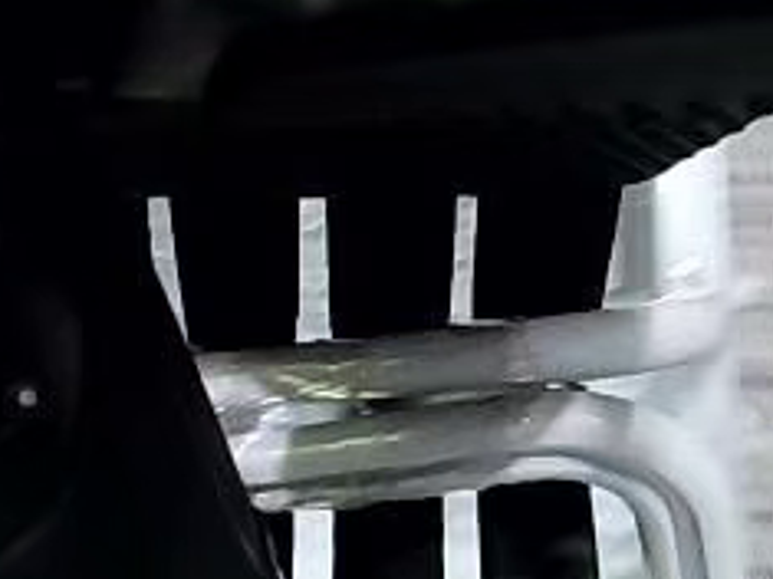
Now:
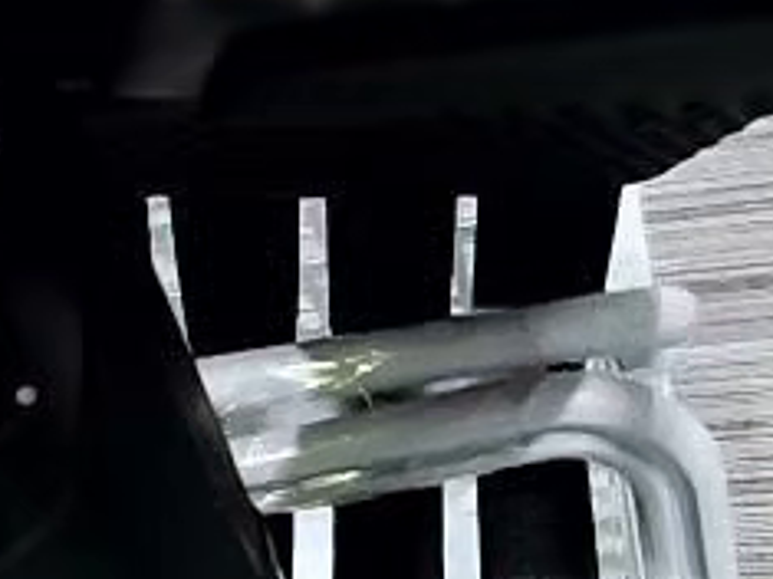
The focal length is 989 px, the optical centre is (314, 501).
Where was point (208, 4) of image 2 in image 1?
on the gripper
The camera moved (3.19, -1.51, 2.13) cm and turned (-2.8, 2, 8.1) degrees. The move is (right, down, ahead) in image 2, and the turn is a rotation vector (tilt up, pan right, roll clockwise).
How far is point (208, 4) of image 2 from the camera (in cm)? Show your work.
In image 1: it moves with the camera, so can't triangulate
Estimated depth ≈ 4.7 cm
